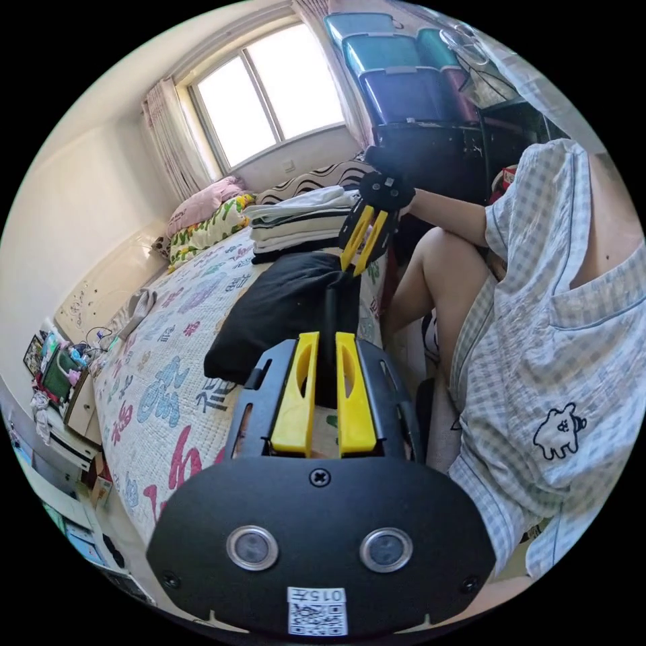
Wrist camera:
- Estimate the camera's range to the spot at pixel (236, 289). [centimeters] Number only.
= 49
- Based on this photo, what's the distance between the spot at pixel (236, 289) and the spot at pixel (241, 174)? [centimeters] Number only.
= 199
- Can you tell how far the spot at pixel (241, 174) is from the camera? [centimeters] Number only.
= 152
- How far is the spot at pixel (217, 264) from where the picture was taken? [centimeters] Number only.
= 73
